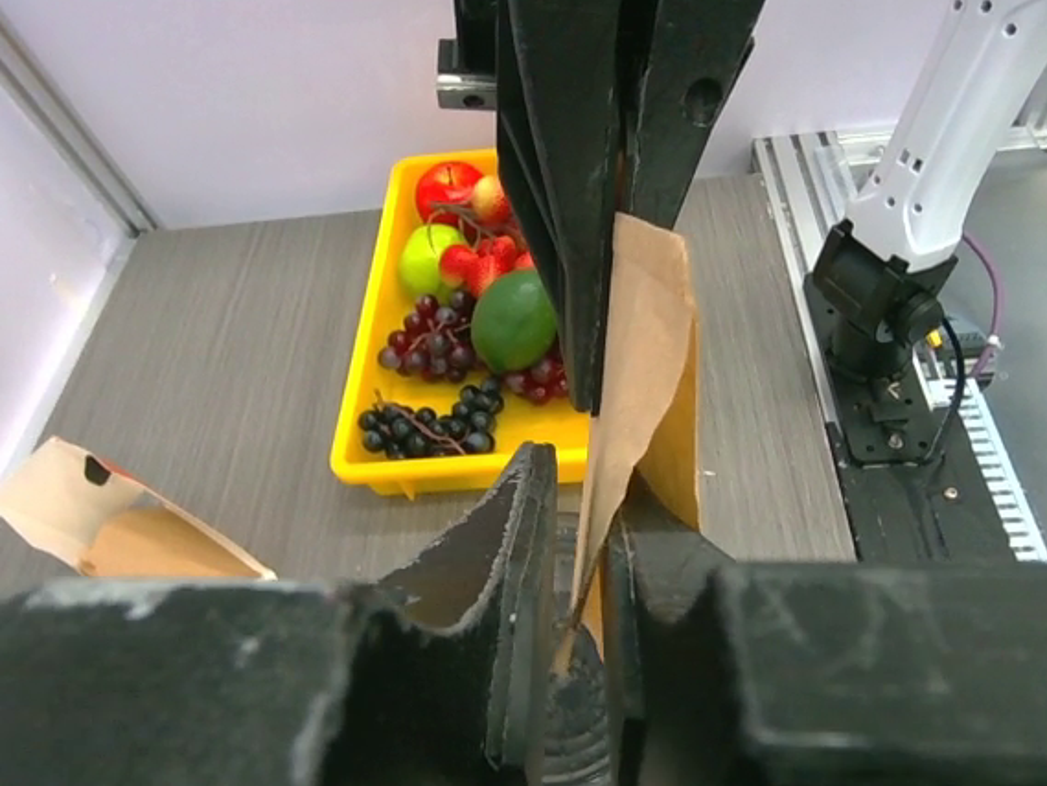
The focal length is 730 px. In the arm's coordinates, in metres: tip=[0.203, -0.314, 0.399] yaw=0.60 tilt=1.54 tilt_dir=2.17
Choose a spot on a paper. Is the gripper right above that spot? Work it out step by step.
Paper: at (648, 323)
Going straight down, the gripper lands at: (660, 774)
Gap right in the image ≈ 0.018 m
Gap up in the image ≈ 0.002 m
Image right, in the arm's axes = (cos(yaw), sin(yaw)) = (cos(0.60), sin(0.60)) = (0.825, 0.565)
Image up, in the arm's axes = (-sin(yaw), cos(yaw)) = (-0.565, 0.825)
Move = gap right · image right + gap up · image up = 0.018 · (0.825, 0.565) + 0.002 · (-0.565, 0.825) = (0.014, 0.012) m
New position = tip + move = (0.203, -0.314) + (0.014, 0.012) = (0.217, -0.302) m
Length of the move = √(0.014² + 0.012²) = 0.018 m
Lined up (within 0.02 m)? 0.018 < 0.02, so yes
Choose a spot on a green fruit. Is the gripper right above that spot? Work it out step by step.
Green fruit: at (512, 324)
Going straight down, the gripper lands at: (660, 774)
Gap right in the image ≈ -0.087 m
Gap up in the image ≈ 0.294 m
Image right, in the arm's axes = (cos(yaw), sin(yaw)) = (cos(0.60), sin(0.60)) = (0.825, 0.565)
Image up, in the arm's axes = (-sin(yaw), cos(yaw)) = (-0.565, 0.825)
Move = gap right · image right + gap up · image up = -0.087 · (0.825, 0.565) + 0.294 · (-0.565, 0.825) = (-0.238, 0.193) m
New position = tip + move = (0.203, -0.314) + (-0.238, 0.193) = (-0.035, -0.121) m
Length of the move = √((-0.238)² + 0.193²) = 0.306 m
Lined up (within 0.02 m)? 0.306 ≥ 0.02, so no
